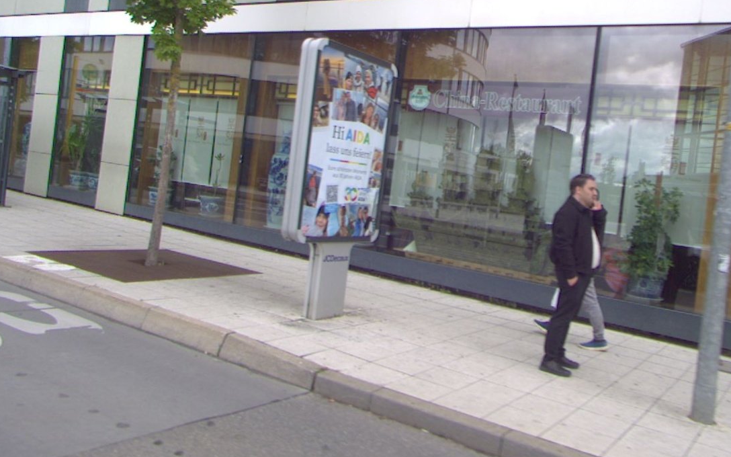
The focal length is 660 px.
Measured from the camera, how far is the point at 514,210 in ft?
28.6

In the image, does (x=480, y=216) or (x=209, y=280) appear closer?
(x=209, y=280)

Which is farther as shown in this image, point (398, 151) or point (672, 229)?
point (398, 151)

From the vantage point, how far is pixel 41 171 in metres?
15.2

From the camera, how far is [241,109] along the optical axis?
11741mm

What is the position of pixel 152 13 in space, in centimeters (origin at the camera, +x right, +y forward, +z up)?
(-262, 841, 257)

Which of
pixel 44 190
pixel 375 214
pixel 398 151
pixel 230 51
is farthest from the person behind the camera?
pixel 44 190

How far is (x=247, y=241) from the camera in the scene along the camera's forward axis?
11.3m

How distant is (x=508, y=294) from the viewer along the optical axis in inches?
332

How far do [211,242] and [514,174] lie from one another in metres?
5.29

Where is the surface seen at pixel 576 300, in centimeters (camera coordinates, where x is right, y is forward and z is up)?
(178, 548, -58)

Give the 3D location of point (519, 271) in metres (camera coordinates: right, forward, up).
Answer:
(2.03, 8.62, -0.55)

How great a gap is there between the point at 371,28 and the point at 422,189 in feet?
7.99

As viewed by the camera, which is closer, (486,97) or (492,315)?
(492,315)

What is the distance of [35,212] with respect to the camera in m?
12.5

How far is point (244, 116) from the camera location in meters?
11.7

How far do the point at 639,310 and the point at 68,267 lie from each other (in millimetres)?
6466

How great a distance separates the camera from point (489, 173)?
9.11 metres

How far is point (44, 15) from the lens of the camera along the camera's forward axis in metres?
15.3

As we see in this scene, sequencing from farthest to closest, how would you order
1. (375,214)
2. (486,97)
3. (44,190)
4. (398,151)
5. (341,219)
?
(44,190) → (398,151) → (486,97) → (375,214) → (341,219)

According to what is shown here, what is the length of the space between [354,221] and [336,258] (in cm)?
39

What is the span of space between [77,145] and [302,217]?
10412 millimetres

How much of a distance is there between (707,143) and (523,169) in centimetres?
237
